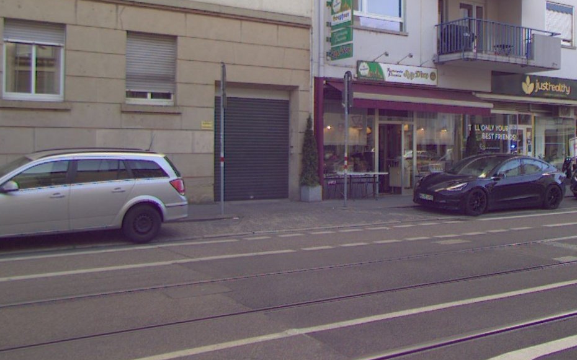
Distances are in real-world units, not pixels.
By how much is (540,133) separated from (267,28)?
13.6m

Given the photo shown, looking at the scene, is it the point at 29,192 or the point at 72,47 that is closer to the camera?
the point at 29,192

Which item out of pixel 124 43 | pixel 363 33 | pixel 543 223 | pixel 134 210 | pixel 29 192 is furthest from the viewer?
pixel 363 33

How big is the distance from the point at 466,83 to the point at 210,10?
9.03 metres

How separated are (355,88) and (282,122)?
217 centimetres

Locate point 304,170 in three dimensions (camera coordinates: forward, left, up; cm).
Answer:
(1626, -44, 26)

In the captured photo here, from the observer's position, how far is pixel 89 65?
45.2ft

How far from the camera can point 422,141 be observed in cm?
2119

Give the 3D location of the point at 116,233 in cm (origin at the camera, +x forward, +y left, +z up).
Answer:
(1092, 295, -88)

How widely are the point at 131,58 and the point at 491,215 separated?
8942 mm

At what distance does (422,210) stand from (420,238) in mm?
4749

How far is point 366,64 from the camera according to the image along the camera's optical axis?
57.1ft

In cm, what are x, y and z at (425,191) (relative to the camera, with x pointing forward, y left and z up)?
(1468, -334, -26)

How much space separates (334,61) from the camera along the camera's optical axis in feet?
55.4

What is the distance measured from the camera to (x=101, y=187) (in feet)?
33.6

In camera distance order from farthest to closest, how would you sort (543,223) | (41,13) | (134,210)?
1. (41,13)
2. (543,223)
3. (134,210)

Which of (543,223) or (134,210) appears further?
(543,223)

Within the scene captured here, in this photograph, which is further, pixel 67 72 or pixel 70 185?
pixel 67 72

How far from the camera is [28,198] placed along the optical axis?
9.72 m

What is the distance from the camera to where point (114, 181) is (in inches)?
407

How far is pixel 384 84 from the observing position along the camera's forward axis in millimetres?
17616

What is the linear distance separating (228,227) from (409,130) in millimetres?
8947

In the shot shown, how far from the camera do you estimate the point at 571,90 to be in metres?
22.1
